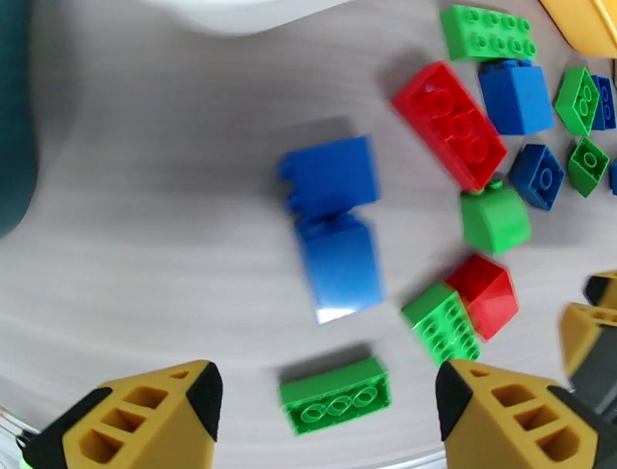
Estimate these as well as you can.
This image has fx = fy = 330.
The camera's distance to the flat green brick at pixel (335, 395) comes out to 16.8 cm.
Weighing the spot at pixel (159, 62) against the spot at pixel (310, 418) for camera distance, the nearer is the spot at pixel (159, 62).
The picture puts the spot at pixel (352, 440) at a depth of 20.6 cm.
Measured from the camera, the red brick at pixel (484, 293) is 16.2 cm away.
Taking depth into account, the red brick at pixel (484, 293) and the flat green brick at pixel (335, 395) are 10.2 cm apart.
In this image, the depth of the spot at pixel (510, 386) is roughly 6.6 cm.
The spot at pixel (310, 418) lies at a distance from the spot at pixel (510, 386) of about 13.4 cm.
